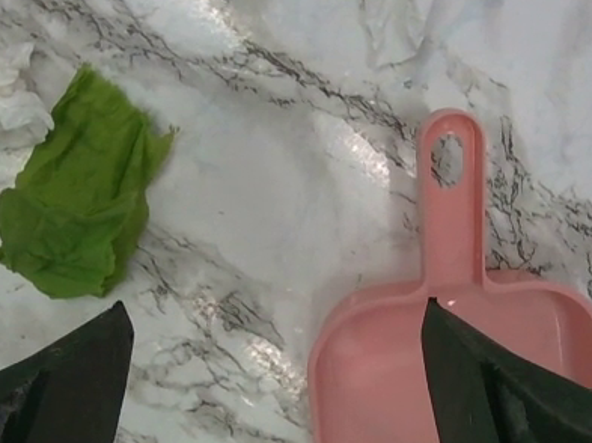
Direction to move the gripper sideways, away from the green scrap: right.
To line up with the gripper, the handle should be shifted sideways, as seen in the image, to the left.
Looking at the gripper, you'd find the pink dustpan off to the right in this shot.
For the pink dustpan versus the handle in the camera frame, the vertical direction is down.
